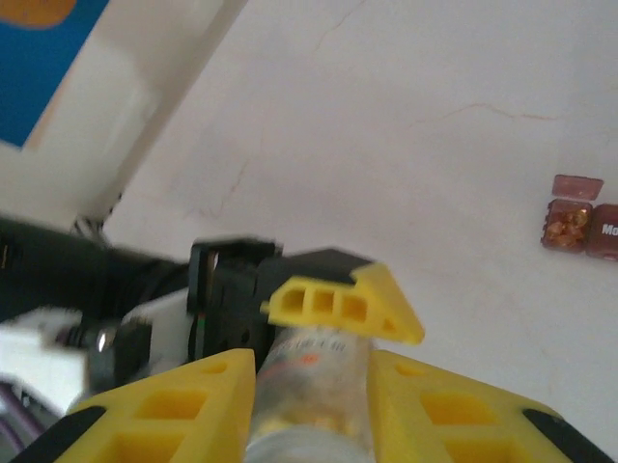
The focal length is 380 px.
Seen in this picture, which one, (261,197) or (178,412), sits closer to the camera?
(178,412)

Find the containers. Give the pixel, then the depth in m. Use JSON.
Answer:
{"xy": [579, 227], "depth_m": 0.278}

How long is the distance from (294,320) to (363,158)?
0.945 ft

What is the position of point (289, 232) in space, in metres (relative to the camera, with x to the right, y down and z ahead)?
(-0.020, 0.002, 0.433)

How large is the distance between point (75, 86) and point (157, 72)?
12.6 cm

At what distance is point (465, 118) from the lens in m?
0.363

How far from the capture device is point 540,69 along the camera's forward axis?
340 mm

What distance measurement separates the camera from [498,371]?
0.300 meters

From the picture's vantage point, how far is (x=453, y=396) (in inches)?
2.77

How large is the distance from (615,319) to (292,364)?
0.887 ft

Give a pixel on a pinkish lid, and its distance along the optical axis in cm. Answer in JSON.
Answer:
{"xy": [577, 185], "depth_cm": 26.0}

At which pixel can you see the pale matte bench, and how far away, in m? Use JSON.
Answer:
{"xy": [406, 116], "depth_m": 0.396}

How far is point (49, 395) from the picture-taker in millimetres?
114

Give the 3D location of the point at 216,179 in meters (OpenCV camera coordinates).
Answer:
(-0.122, -0.070, 0.515)

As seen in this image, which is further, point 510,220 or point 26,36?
point 26,36

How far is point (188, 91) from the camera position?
1.969 ft

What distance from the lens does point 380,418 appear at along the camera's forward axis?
8.3 centimetres

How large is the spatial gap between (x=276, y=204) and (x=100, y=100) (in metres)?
0.356

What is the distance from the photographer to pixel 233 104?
536mm
